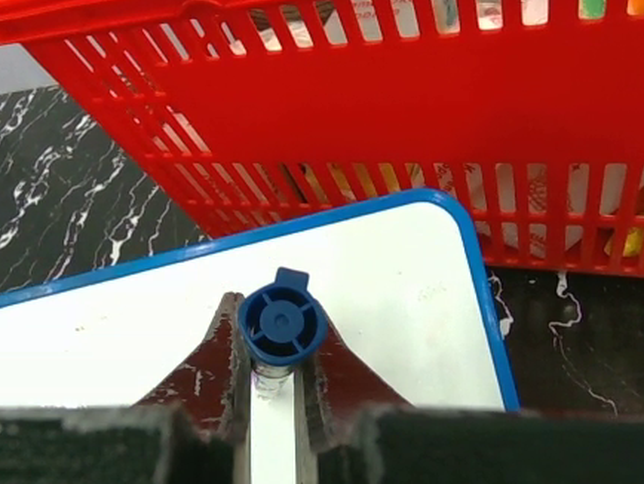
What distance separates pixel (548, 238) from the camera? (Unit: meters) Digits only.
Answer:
0.325
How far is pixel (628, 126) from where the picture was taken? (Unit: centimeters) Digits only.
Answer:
24.3
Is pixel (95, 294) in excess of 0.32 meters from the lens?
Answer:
no
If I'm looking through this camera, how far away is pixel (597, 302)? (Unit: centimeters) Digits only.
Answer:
34.3
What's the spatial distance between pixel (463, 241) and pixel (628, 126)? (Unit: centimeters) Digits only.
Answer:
8.4
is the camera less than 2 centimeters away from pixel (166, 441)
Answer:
no
